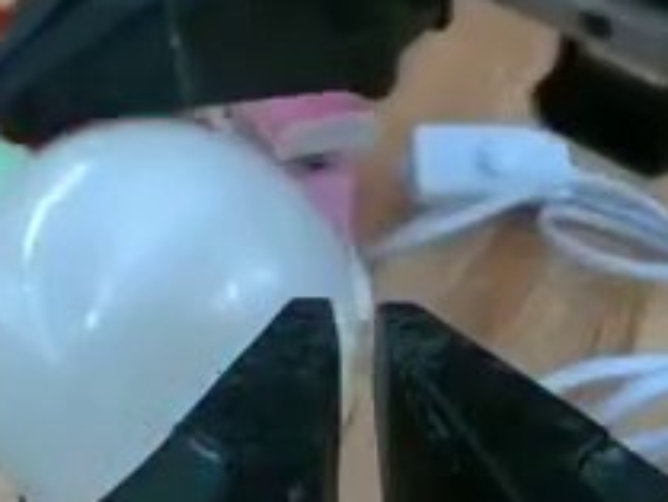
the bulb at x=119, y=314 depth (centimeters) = 12.8
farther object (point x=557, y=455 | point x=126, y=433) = point x=126, y=433
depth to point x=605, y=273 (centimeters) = 36.8
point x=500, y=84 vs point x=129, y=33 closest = point x=129, y=33
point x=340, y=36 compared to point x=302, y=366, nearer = point x=302, y=366
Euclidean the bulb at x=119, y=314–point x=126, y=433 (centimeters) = 1.5
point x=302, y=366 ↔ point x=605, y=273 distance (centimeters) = 29.5
